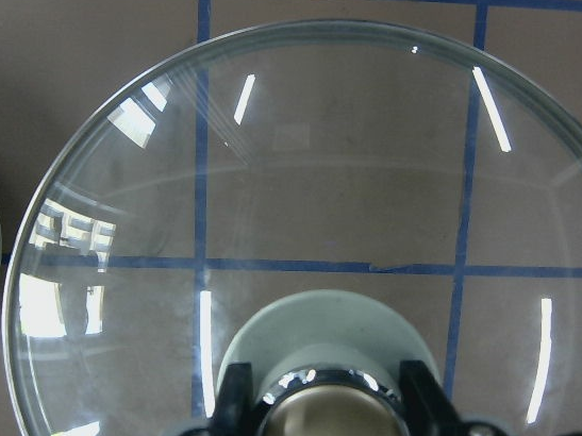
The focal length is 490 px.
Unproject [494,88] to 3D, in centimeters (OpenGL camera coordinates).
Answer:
(8.1, 5.1, -19.4)

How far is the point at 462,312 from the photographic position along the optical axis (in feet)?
1.457

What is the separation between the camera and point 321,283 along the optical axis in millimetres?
451

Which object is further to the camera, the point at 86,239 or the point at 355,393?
the point at 86,239

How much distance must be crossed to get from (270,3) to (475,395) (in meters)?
0.378

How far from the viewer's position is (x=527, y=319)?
1.370 feet

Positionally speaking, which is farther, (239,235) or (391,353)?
(239,235)

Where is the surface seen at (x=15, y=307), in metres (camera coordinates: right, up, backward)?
(-0.108, -0.035, -0.194)

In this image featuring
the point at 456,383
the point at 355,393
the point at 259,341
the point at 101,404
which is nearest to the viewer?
the point at 355,393

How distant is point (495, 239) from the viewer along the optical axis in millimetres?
431

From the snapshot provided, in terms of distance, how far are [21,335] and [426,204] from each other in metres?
0.333

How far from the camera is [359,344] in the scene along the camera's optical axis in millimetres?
146

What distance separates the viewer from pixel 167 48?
405mm

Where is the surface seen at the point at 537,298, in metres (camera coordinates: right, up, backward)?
(0.209, -0.068, -0.418)

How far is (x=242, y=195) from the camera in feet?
1.309

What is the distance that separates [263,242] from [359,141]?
4.76 inches

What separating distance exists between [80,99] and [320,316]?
13.51 inches

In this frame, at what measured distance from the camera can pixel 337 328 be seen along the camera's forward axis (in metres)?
0.148

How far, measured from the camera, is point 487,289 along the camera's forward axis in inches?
17.24

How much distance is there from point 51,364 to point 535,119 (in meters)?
0.223

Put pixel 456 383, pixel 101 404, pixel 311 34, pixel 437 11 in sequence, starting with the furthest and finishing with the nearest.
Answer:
pixel 456 383, pixel 437 11, pixel 101 404, pixel 311 34

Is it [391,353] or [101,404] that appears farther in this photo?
[101,404]

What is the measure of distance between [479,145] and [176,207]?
0.798 feet
